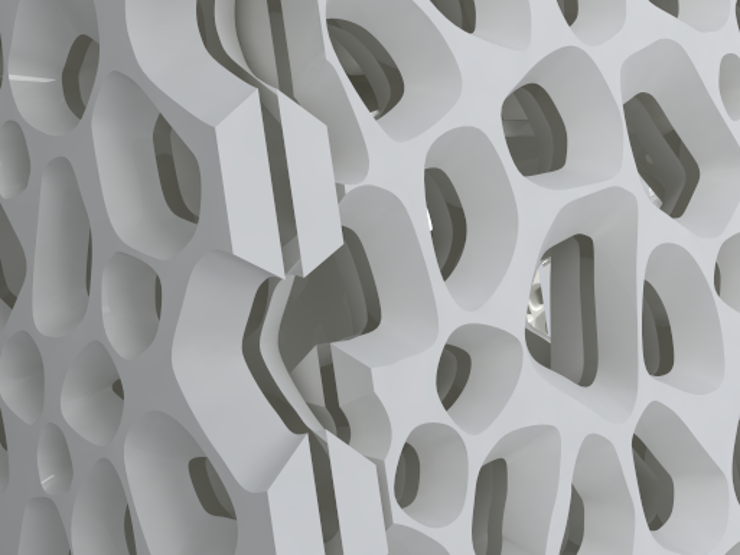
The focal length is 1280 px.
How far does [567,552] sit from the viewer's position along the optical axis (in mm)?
1438

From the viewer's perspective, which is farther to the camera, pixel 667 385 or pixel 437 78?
pixel 667 385

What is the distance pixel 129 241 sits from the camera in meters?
1.16

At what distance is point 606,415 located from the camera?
1343 mm

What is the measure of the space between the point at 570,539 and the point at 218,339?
0.54m

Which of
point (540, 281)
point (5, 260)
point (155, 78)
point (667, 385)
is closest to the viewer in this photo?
point (155, 78)

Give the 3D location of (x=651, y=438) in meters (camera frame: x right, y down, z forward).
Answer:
(0.31, 0.18, 1.44)

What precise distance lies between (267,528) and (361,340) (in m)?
0.21

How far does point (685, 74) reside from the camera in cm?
151

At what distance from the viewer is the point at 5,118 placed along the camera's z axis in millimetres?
1312

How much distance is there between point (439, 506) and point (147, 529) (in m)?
0.27

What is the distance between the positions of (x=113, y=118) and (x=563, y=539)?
2.13ft

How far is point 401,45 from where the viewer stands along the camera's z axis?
1245 millimetres

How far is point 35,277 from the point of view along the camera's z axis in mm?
1298

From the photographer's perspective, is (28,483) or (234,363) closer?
(234,363)

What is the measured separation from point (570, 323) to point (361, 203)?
1.25 feet

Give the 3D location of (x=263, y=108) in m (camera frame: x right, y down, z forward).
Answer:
(-0.10, -0.16, 1.18)

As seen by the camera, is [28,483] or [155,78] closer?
[155,78]

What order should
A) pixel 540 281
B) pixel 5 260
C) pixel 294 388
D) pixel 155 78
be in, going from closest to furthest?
pixel 155 78 < pixel 294 388 < pixel 5 260 < pixel 540 281

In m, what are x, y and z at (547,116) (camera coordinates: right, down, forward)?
(0.20, -0.19, 1.50)

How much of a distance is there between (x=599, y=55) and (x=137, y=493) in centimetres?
67

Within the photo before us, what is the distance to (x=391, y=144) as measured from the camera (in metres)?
1.17

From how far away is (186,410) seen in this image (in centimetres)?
111
